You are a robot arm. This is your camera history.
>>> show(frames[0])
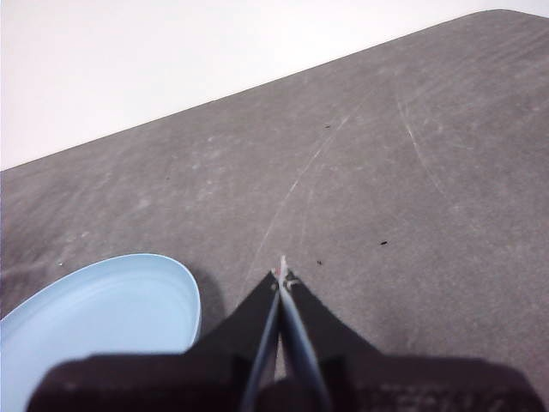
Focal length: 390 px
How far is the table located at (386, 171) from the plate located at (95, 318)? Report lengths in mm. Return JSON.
{"value_mm": 293}
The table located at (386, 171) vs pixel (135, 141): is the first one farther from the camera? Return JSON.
{"value": false}
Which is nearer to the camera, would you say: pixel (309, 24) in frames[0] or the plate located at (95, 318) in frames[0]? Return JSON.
{"value": "plate located at (95, 318) in frames[0]"}
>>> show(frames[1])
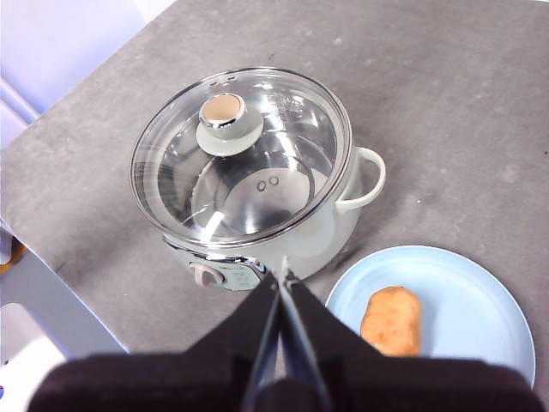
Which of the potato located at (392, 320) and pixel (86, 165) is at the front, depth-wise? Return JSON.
{"value": "potato located at (392, 320)"}
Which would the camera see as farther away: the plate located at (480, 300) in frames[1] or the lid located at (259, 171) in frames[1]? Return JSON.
{"value": "lid"}
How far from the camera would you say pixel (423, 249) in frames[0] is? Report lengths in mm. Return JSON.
{"value_mm": 286}
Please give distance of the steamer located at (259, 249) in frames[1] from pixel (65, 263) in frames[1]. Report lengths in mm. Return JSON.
{"value_mm": 351}
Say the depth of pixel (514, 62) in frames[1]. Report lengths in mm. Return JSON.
{"value_mm": 567}
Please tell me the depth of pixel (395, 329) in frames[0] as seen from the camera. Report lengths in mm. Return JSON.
{"value_mm": 241}
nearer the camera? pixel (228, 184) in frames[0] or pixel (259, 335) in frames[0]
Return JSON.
{"value": "pixel (259, 335) in frames[0]"}
